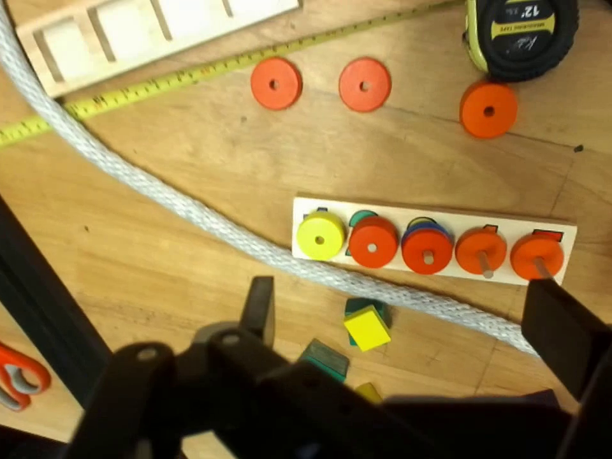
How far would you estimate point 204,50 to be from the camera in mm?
351

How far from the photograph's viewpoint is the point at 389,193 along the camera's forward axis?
36.9cm

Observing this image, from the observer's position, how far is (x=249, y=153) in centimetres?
37.9

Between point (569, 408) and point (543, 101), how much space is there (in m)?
0.271

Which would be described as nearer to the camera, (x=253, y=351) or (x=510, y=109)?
(x=253, y=351)

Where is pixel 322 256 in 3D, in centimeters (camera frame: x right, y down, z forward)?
(1.3, 2.1, 36.9)

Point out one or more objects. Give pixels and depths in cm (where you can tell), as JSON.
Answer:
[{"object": "green block", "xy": [352, 308], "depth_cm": 39.6}, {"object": "tape measure", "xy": [522, 38], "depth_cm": 27.9}, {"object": "yellow block", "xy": [368, 328], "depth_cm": 38.3}, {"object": "white rope", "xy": [185, 208]}]

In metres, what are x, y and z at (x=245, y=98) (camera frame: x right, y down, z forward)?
(-0.046, -0.101, 0.361)

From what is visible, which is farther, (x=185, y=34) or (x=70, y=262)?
(x=70, y=262)

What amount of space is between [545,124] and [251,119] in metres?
0.215

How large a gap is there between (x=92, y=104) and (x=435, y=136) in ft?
0.903

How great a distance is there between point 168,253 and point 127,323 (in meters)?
0.102

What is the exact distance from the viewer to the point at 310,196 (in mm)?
381

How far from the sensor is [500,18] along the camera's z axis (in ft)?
0.911

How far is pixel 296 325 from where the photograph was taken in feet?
1.441

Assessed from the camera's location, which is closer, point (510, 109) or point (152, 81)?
point (510, 109)

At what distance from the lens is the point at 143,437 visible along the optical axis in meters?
0.084

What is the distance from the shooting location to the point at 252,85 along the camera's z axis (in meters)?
0.343
